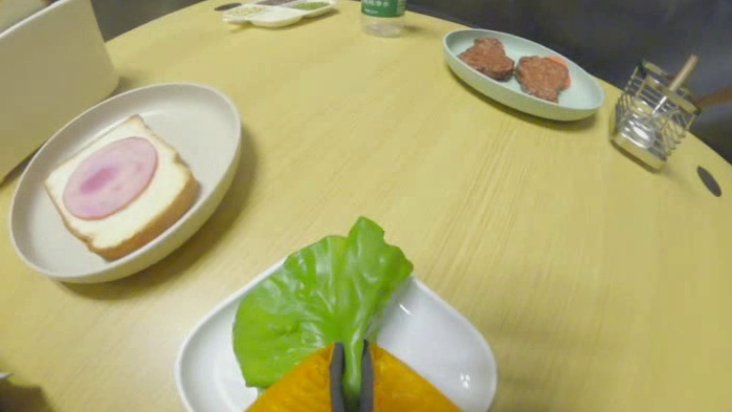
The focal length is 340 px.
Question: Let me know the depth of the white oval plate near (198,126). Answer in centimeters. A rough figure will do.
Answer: About 26 centimeters.

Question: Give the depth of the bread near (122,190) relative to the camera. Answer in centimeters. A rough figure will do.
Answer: About 19 centimeters.

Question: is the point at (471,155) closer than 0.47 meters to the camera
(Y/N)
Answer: Y.

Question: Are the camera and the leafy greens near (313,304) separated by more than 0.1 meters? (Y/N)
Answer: Y.

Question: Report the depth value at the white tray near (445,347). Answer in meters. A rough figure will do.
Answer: About 0.17 meters.

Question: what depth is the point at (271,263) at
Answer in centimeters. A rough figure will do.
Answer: About 20 centimeters.

